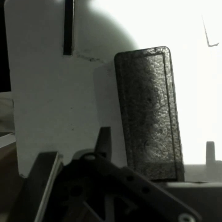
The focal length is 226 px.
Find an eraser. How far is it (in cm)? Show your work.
Position in the image: (148, 114)
Edges: (121, 119), (177, 112)
Size in pixels = √((177 - 121)² + (119 - 112)²) = 56 px
Physical size ≈ 5.2 cm
Depth = focal length · physical size / size in pixels = 226 · 5.2 / 56 = 21.0 cm
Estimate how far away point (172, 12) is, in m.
0.215
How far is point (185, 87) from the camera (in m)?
0.218
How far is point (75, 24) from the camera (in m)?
0.234
